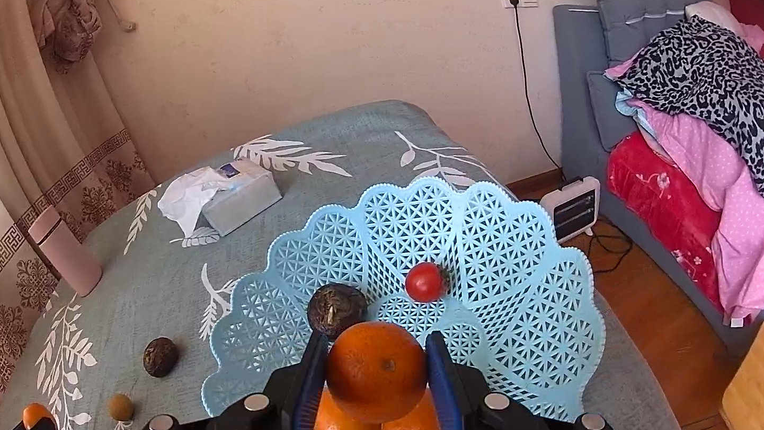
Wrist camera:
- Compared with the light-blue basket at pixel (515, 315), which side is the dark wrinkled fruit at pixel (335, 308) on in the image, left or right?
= left
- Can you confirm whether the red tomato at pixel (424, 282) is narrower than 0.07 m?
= Yes.
